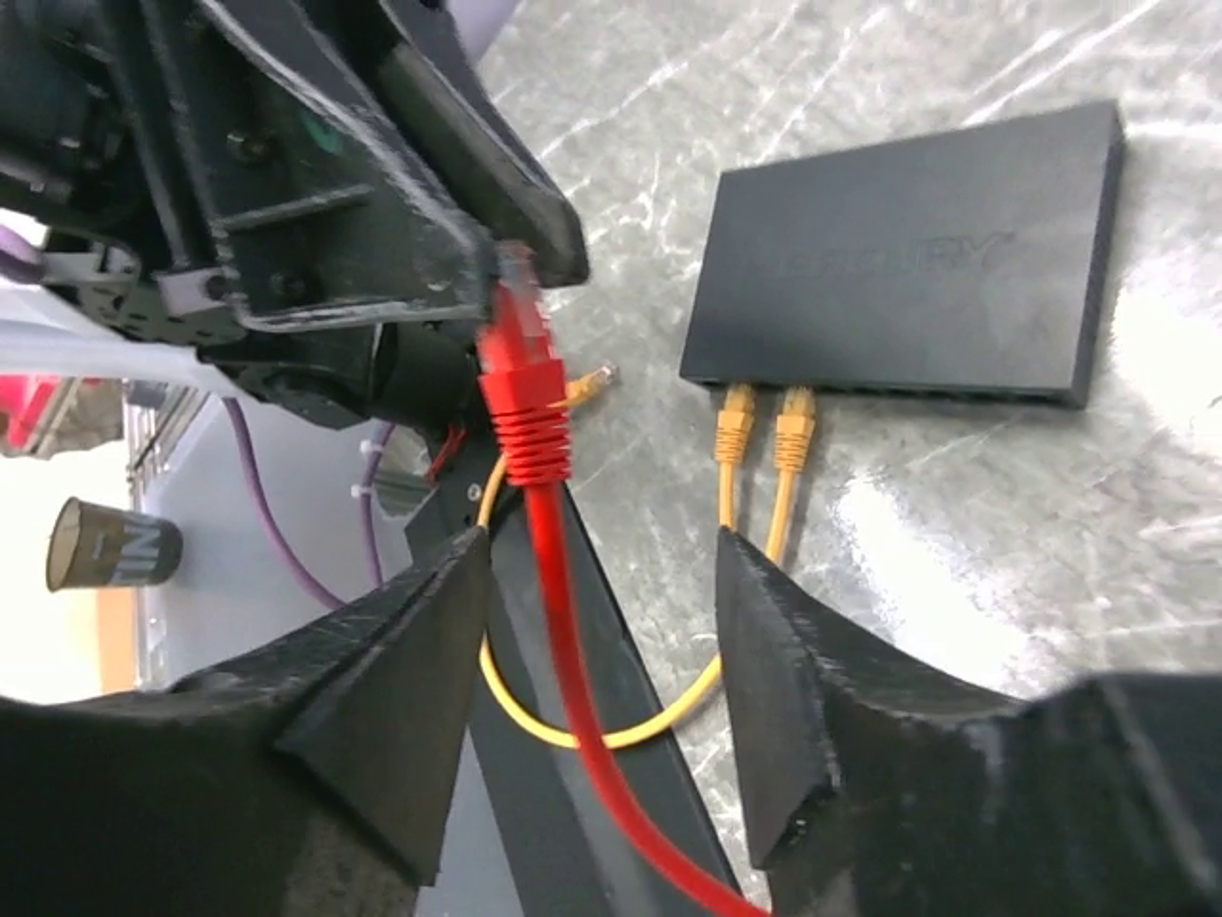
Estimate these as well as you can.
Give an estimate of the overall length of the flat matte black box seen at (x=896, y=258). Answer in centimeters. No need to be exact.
about 16 cm

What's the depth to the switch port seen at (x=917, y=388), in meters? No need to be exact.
about 0.27 m

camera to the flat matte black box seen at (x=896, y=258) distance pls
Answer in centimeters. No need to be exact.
about 28 cm

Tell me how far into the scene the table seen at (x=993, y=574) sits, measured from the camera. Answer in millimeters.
about 261 mm

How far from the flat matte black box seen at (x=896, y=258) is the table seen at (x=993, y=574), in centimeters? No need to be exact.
about 12 cm

